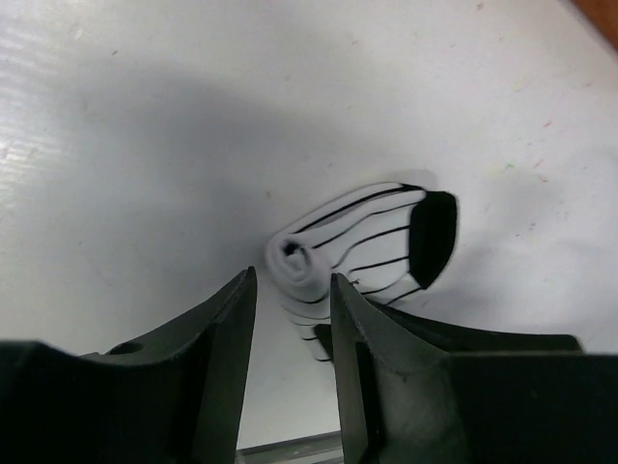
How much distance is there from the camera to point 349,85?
173 millimetres

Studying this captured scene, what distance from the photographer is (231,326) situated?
0.100m

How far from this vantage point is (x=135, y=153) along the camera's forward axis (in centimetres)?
14.4

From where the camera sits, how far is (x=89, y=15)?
0.122 metres

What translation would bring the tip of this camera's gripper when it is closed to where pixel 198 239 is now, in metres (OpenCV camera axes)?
(-0.043, -0.016, 0.020)

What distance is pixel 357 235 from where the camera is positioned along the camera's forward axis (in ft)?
0.679

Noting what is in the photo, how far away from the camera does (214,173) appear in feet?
0.529

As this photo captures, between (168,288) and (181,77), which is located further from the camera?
(168,288)

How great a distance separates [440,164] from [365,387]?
183 mm

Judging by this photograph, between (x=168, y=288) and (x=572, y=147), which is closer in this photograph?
(x=168, y=288)

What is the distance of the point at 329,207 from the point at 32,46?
0.431ft

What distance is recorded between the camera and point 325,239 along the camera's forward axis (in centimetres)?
19.6

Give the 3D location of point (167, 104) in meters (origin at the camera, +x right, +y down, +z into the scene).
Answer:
(-0.053, -0.049, 0.143)

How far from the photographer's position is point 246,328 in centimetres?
12.6

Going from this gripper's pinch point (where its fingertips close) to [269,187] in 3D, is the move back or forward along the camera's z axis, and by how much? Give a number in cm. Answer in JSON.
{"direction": "forward", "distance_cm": 2.6}

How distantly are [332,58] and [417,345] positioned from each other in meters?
0.133

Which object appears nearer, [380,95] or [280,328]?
[380,95]

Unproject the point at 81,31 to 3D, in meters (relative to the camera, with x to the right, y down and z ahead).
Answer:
(-0.074, -0.066, 0.122)

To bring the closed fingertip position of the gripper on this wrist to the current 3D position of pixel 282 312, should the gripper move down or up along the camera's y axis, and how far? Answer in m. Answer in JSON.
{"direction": "down", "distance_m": 0.025}

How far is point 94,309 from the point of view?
0.161 m

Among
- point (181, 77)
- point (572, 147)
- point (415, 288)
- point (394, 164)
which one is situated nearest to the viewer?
point (181, 77)

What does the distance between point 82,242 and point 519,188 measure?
26.7 centimetres

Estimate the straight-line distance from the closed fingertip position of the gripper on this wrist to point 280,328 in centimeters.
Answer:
7.3

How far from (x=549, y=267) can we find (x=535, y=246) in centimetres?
4.1

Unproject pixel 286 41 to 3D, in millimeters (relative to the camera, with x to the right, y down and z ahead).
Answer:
(-9, -79, 153)

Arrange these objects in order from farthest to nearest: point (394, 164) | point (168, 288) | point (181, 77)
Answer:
1. point (394, 164)
2. point (168, 288)
3. point (181, 77)
